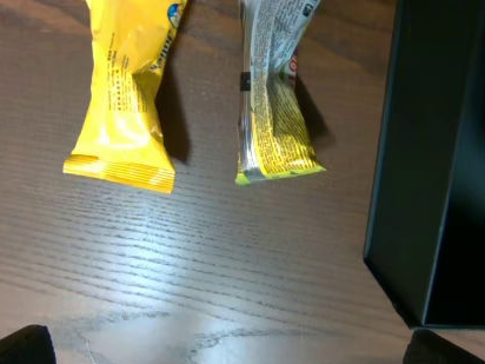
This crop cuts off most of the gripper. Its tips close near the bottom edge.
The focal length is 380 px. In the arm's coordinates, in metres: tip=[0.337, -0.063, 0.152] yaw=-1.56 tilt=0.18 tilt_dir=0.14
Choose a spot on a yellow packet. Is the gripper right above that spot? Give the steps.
Yellow packet: pixel (119, 154)
Going straight down, the gripper lands at: (230, 196)
Gap right in the picture ≈ -0.063 m
Gap up in the picture ≈ 0.030 m
Picture right, in the arm's axes = (cos(yaw), sin(yaw)) = (cos(-1.56), sin(-1.56)) = (0.011, -1.000)
Picture up, in the arm's axes = (-sin(yaw), cos(yaw)) = (1.000, 0.011)
Move = gap right × picture right + gap up × picture up = -0.063 × (0.011, -1.000) + 0.030 × (1.000, 0.011) = (0.029, 0.063) m
New position = tip + move = (0.337, -0.063) + (0.029, 0.063) = (0.366, 0.000) m
Distance to move = √(0.029² + 0.063²) = 0.069 m
Lined up (within 0.02 m)? 0.069 ≥ 0.02, so no
